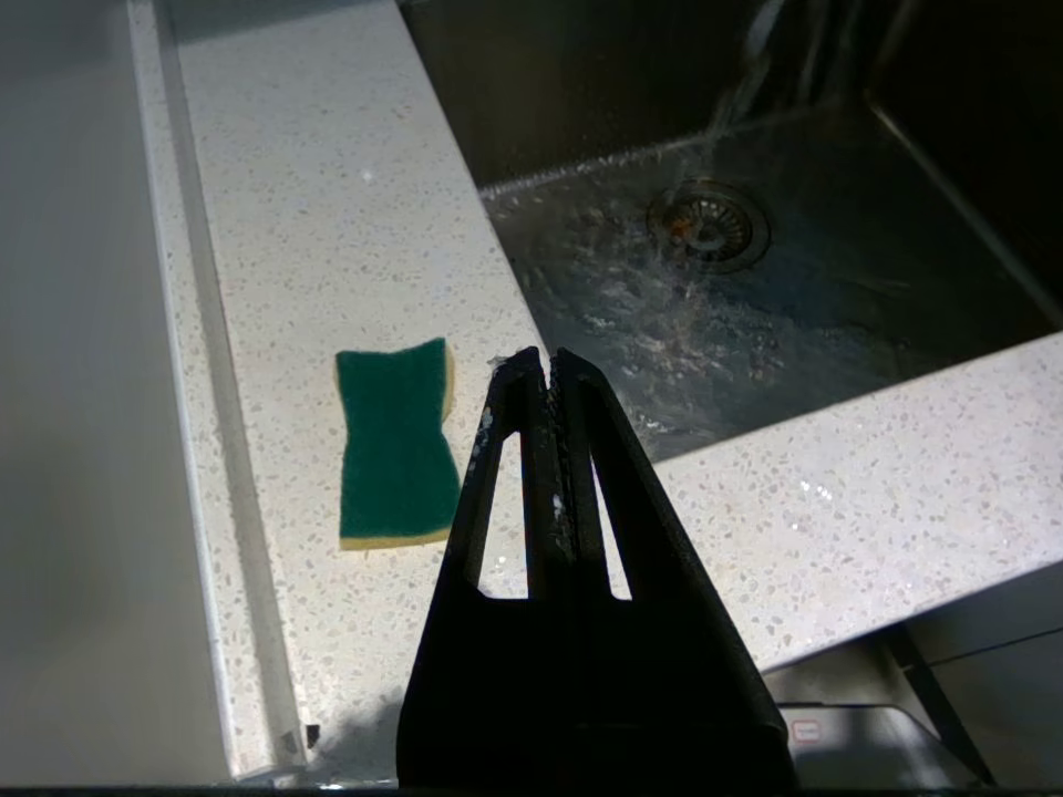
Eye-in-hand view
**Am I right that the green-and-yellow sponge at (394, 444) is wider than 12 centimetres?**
No.

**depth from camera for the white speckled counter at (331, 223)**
The depth is 41.0 centimetres.

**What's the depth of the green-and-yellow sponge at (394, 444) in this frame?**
Depth: 33.2 centimetres.

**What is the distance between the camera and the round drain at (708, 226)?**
About 70.2 centimetres.

